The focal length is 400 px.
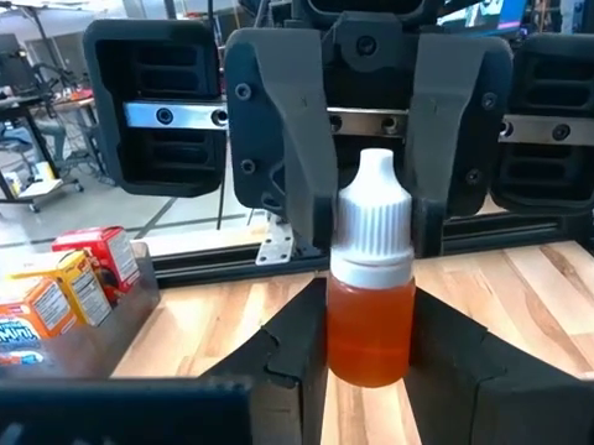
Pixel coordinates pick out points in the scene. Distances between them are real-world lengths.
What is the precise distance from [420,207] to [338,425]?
1.062ft

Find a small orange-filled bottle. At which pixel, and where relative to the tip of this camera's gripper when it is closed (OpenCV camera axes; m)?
(370, 310), offset (-0.004, -0.003, -0.032)

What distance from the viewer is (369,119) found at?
138 millimetres

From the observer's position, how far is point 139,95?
153 millimetres

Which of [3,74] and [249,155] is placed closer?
[249,155]

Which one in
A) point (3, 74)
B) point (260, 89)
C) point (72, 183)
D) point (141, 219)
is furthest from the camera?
point (72, 183)

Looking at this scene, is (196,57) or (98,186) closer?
(196,57)

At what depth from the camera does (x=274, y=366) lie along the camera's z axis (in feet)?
0.203

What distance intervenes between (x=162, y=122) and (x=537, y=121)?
0.133 metres

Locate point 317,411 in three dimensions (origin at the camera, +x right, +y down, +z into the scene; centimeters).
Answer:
(0.4, 3.8, 7.9)

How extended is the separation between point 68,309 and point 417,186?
17.94 inches

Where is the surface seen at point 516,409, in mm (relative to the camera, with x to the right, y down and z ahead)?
(27, 23, 48)

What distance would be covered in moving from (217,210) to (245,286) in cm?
260.8

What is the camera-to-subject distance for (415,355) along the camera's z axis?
0.084 meters

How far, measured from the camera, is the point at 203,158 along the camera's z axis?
0.539ft

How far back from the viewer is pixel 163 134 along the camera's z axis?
16.0cm

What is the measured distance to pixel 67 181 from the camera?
13.482 feet

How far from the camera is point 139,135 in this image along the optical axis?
6.23 inches
